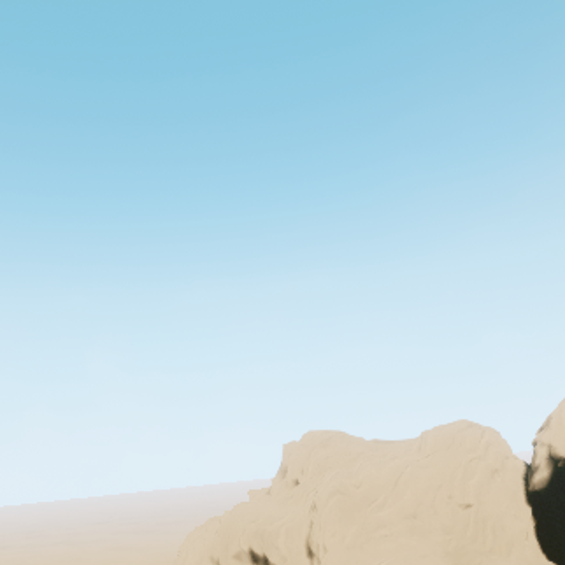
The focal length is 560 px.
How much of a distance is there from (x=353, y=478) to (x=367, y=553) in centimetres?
832

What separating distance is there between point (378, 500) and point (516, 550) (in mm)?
12120

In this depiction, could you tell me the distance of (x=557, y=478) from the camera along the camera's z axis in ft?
175

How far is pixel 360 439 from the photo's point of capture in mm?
73212

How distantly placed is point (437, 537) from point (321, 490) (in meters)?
11.0

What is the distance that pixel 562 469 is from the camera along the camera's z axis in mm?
52942

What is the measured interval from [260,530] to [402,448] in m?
19.0

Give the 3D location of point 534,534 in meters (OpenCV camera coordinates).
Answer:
(22.44, 23.10, 55.38)

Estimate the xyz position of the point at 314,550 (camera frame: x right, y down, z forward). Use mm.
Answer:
(2470, 24740, 53393)

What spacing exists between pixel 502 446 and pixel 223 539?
3018 centimetres

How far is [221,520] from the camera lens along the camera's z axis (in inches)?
2472

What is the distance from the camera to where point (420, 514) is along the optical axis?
55.2 meters

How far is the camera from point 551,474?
5362 centimetres

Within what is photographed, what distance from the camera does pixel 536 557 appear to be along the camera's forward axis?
5322 cm

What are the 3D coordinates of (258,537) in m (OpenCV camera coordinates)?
(-2.88, 25.41, 56.75)

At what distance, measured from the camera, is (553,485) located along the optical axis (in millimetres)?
53776

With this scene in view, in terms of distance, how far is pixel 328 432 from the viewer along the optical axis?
74892 mm

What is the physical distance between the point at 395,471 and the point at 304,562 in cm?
1287
